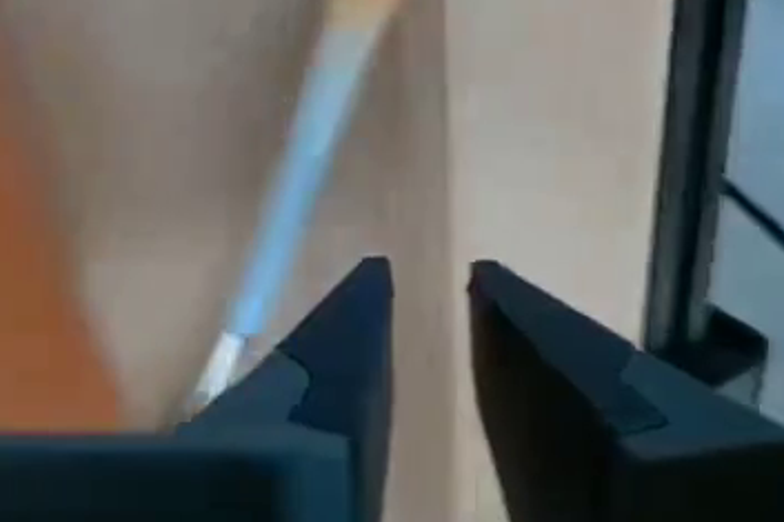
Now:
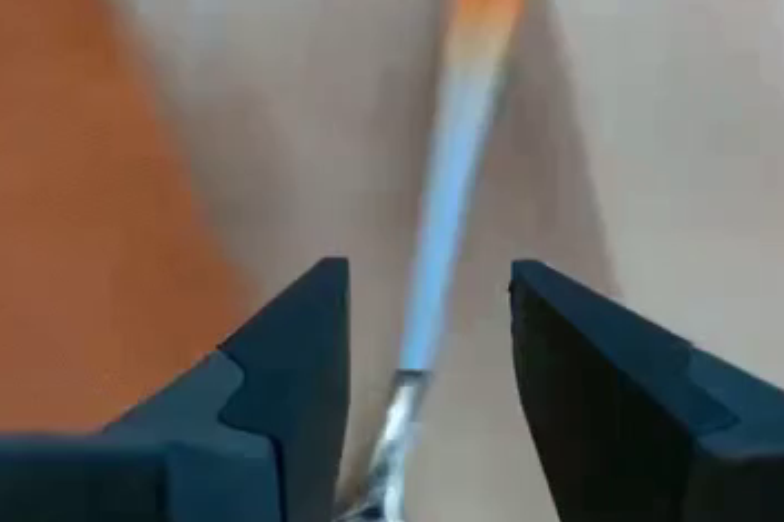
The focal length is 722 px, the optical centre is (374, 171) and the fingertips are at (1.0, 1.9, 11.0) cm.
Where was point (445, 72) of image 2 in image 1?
[323, 28]
